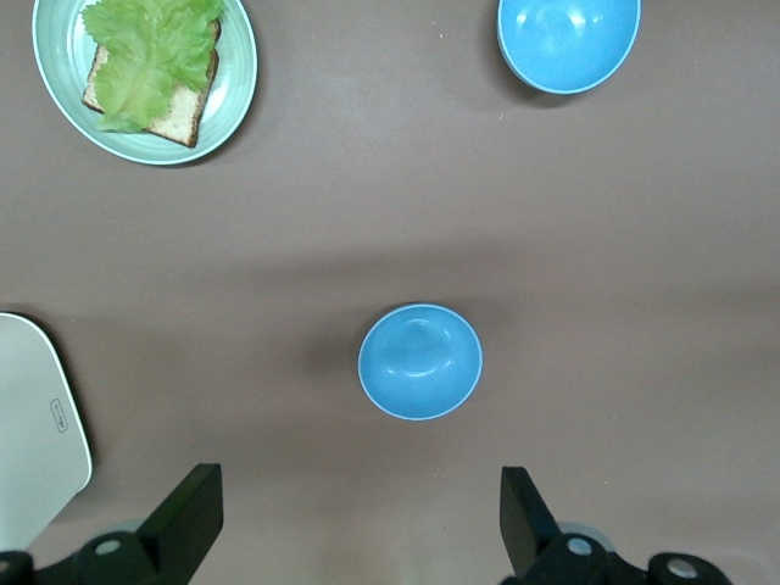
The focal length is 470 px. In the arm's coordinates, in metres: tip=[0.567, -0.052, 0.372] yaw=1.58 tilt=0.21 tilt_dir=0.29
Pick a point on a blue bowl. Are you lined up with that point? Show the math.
Blue bowl: pixel (421, 354)
Going straight down, the gripper lands at: (363, 256)
Offset right in the picture ≈ 0.063 m
Offset up in the picture ≈ -0.116 m
Picture right, in the arm's axes = (cos(yaw), sin(yaw)) = (cos(1.58), sin(1.58)) = (-0.009, 1.000)
Picture up, in the arm's axes = (-sin(yaw), cos(yaw)) = (-1.000, -0.009)
Move = offset right × picture right + offset up × picture up = 0.063 × (-0.009, 1.000) + (-0.116) × (-1.000, -0.009) = (0.115, 0.064) m
Target = tip + move = (0.567, -0.052) + (0.115, 0.064) = (0.682, 0.012) m
Length of the move = √(0.115² + 0.064²) = 0.132 m
Lined up (within 0.02 m)? 0.132 ≥ 0.02, so no
